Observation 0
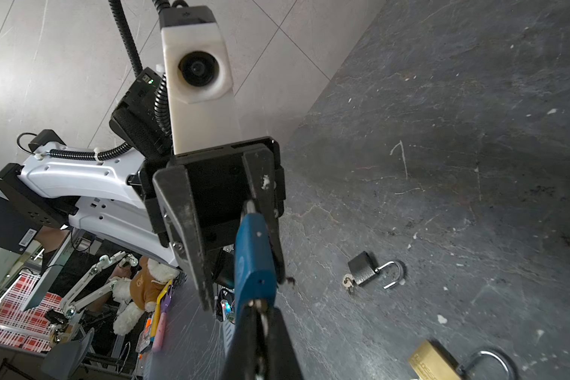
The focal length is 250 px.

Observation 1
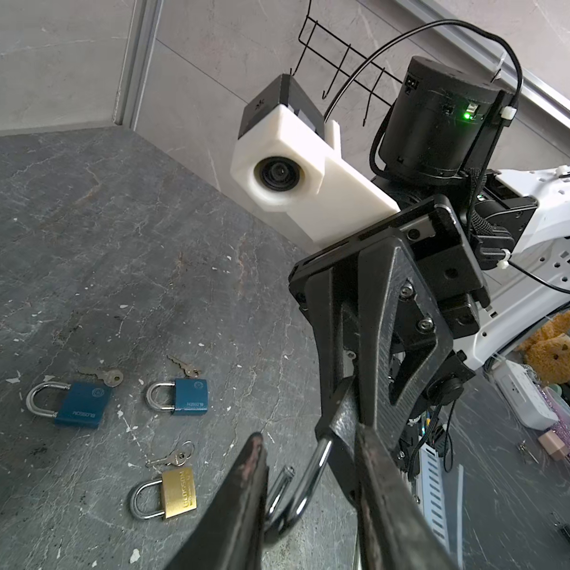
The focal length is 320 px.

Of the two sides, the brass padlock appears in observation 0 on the right.
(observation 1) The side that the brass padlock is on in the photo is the left.
